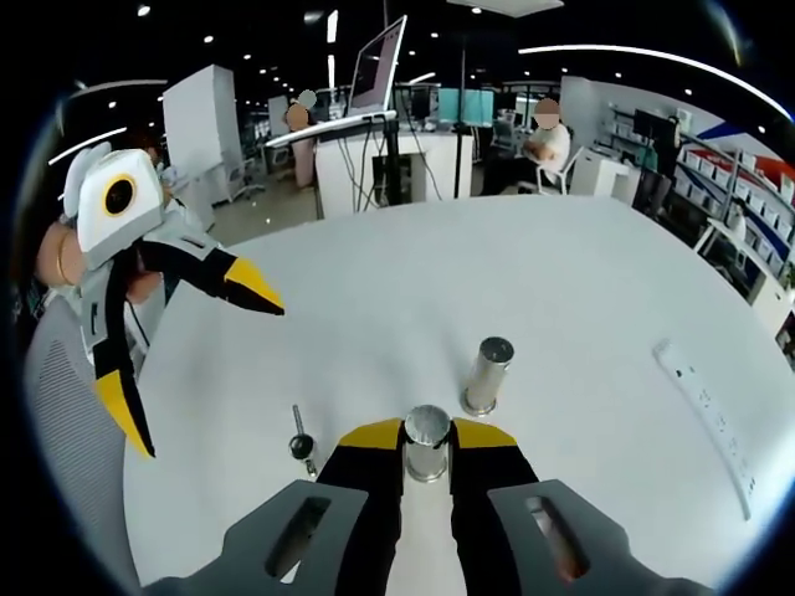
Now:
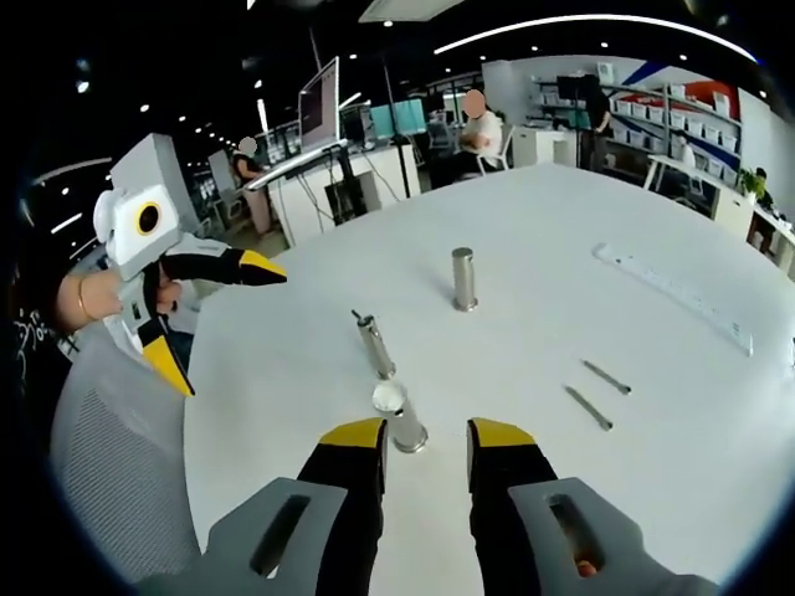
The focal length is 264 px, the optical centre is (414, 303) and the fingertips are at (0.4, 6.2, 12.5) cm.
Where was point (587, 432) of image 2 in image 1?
out of view
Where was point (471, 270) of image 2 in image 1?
[500, 376]
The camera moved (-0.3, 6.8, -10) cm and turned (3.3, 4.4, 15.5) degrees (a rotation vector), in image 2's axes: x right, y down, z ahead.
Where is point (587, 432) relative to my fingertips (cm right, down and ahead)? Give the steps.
In image 1: out of view, so can't triangulate
Estimated depth ≈ 14.5 cm
Right of the camera ≈ 12.6 cm
Down from the camera ≈ 9.4 cm
Offset = (right, down, depth) - fingertips = (12.6, 9.4, 14.5) - (0.4, 6.2, 12.5) = (12.2, 3.2, 2.0) cm
If I closed now, would that point be between the fingertips? no
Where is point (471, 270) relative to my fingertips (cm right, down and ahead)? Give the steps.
In image 1: (500, 376)
Lens distortion: small
Corrected for the turn = (500, 376) rotated by (-3.3, -4.4, -15.5) degrees = (497, 368)
Disparity in y = 368 - 270 = 98 px
Pixels from centre = 368 - 303 = 65 px
Depth = (focal length × move down - pixels from centre × move ahead) / disparity = (264 × 6.8 - 65 × (-10)) / 98 = (1795.2 - (-650)) / 98 = 2445.2 / 98 = 25.0 cm
Right of the camera ≈ 5.5 cm
Down from the camera ≈ -3.3 cm
Offset = (right, down, depth) - fingertips = (5.5, -3.3, 25.0) - (0.4, 6.2, 12.5) = (5.1, -9.5, 12.5) cm
If I closed now, would that point be between the fingertips? no
